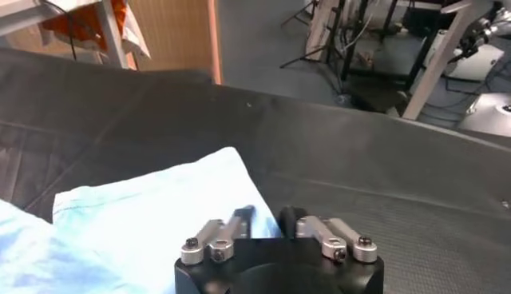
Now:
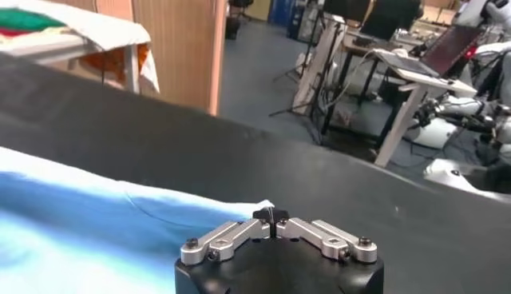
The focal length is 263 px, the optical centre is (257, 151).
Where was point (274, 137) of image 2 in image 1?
[289, 103]
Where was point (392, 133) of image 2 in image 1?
[428, 70]
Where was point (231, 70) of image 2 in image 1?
[233, 21]
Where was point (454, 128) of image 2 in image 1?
[501, 53]
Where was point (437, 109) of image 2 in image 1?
[488, 31]
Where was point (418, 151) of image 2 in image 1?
[455, 87]
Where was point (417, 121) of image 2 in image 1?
[460, 52]
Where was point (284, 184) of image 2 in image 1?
[314, 185]
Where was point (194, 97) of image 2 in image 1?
[192, 57]
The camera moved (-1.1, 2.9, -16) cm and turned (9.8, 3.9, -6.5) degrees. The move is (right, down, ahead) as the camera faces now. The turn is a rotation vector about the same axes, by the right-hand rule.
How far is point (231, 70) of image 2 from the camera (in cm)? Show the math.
Match in image 1: (233, 21)
Lens distortion: small
Corrected for the turn = (233, 21) rotated by (-9.8, -3.9, 6.5) degrees = (229, 70)
Disparity in x = 229 − 231 = -2 px, too small to triangulate
Estimated depth ≈ 335.4 cm
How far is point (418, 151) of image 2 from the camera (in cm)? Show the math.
Match in image 1: (455, 87)
Lens distortion: small
Corrected for the turn = (455, 87) rotated by (-9.8, -3.9, 6.5) degrees = (428, 155)
Disparity in x = 428 − 418 = 10 px
Pixels from centre = 428 − 257 = 171 px
Depth = (focal length × move right − pixels from centre × move ahead) / disparity = (263 × (-1.1) − 171 × (-16)) / 10 = (-289.3 − (-2736)) / 10 = 2446.7 / 10 = 244.7 cm
